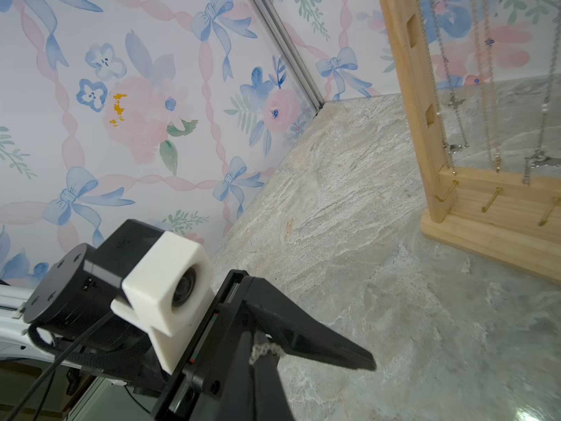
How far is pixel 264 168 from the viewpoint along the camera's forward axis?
2.635 feet

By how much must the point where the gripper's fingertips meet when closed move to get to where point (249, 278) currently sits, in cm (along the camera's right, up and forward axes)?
(-1.5, 0.5, 7.6)

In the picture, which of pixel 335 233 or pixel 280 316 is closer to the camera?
pixel 280 316

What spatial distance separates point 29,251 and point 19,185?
0.145 meters

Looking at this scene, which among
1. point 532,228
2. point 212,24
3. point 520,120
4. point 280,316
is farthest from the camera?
point 212,24

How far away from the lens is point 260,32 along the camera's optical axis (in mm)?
675

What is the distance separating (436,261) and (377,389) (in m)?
0.179

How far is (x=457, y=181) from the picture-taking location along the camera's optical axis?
1.029 feet

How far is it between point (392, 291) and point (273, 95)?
2.045ft

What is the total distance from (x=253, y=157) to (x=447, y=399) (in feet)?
2.180

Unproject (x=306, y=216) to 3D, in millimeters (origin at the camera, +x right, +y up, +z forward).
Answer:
(56, -14, 555)

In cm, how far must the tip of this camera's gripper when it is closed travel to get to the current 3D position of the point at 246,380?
2.7

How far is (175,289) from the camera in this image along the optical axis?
0.351ft

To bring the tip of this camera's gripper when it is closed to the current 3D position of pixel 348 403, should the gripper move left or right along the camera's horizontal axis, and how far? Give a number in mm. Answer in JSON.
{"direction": "right", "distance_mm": 97}

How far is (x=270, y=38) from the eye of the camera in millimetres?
695

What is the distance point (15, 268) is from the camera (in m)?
0.485

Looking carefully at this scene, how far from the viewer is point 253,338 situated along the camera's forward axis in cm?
9.1

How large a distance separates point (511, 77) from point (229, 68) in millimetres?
603

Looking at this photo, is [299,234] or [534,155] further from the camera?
[299,234]

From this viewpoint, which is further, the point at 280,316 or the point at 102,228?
the point at 102,228

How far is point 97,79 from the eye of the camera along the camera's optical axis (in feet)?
1.587

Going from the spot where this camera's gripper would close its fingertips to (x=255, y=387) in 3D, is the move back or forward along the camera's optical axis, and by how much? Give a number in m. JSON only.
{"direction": "back", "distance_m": 0.028}

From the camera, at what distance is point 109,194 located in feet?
1.818

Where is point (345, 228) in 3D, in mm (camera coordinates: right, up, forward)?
(124, -33, 475)

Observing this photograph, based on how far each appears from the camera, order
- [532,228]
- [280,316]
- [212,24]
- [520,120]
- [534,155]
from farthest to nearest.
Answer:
1. [212,24]
2. [520,120]
3. [534,155]
4. [532,228]
5. [280,316]

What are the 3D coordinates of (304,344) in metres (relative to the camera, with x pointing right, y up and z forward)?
(0.014, -0.079, 0.152)

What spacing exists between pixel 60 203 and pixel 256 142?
0.541m
